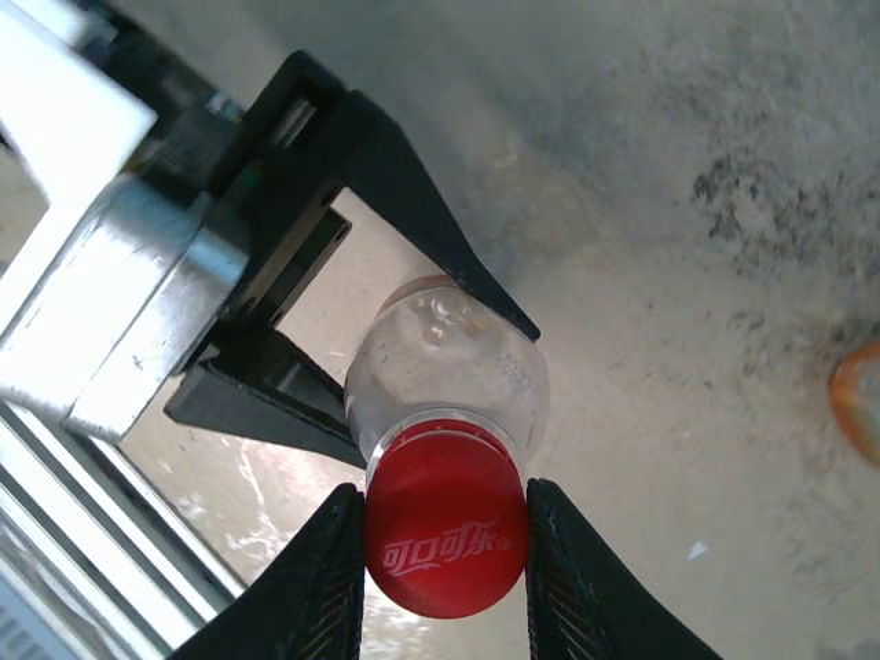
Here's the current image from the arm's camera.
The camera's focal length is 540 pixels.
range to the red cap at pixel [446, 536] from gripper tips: 7 mm
